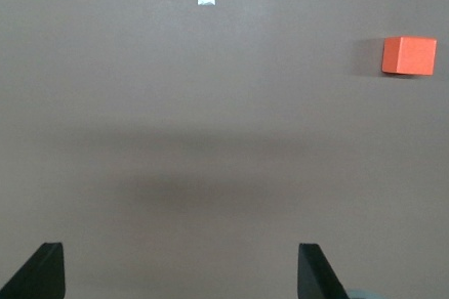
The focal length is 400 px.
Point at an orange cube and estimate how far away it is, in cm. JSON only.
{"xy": [410, 55], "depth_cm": 52.2}
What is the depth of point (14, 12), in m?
0.561
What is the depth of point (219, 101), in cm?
57.9
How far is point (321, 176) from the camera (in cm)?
59.4
